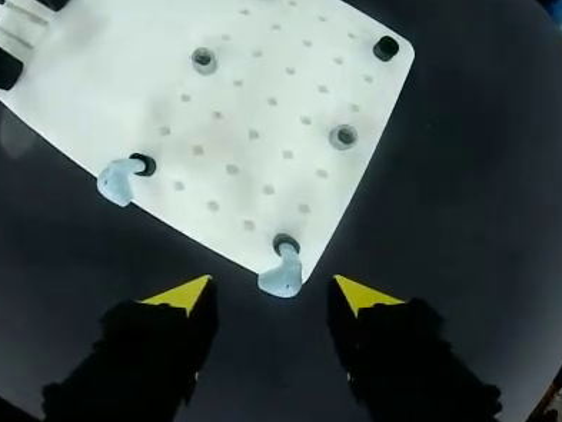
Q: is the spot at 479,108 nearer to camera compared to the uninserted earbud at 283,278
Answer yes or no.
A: No.
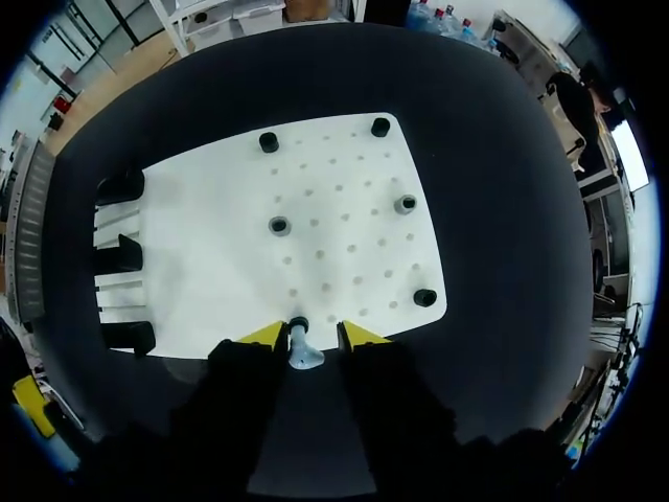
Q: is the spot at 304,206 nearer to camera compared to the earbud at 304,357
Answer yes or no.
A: No.
